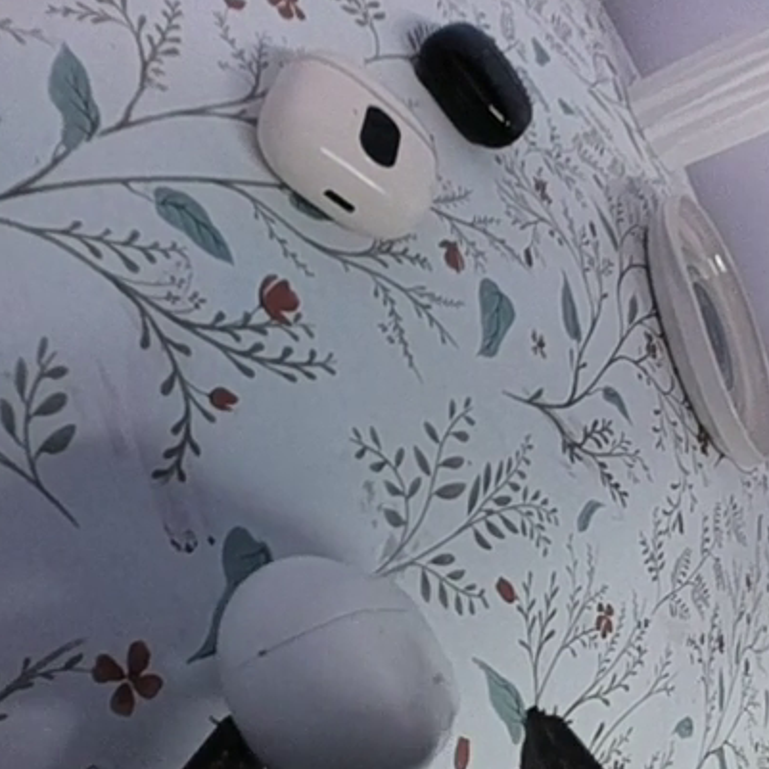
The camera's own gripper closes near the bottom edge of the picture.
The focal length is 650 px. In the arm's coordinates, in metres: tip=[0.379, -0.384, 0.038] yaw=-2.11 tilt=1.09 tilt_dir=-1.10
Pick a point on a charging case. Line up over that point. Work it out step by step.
Charging case: pixel (344, 144)
Going straight down, the gripper lands at: (393, 745)
Error right in the image ≈ -0.007 m
Error up in the image ≈ 0.126 m
Image right, in the arm's axes = (cos(yaw), sin(yaw)) = (cos(-2.11), sin(-2.11)) = (-0.513, -0.858)
Image up, in the arm's axes = (-sin(yaw), cos(yaw)) = (0.858, -0.513)
Move = error right * image right + error up * image up = -0.007 * (-0.513, -0.858) + 0.126 * (0.858, -0.513) = (0.112, -0.059) m
Target = tip + move = (0.379, -0.384) + (0.112, -0.059) = (0.491, -0.443) m
Length of the move = sqrt(0.112^2 + (-0.059)^2) = 0.127 m
Lined up already (within 0.02 m)? 0.127 >= 0.02, so no
